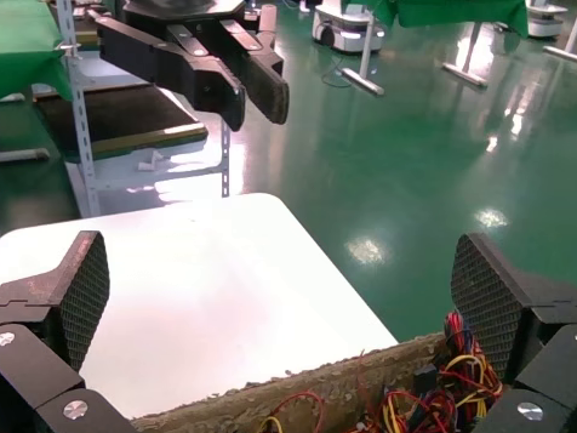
From the viewpoint of this photo, the surface at (421,192) is 7.7 feet away.
The estimated depth of the surface at (26,203) from the camera is 6.8 feet.
From the camera's viewpoint, the closer of the surface at (149,137) and the surface at (175,353) is the surface at (175,353).
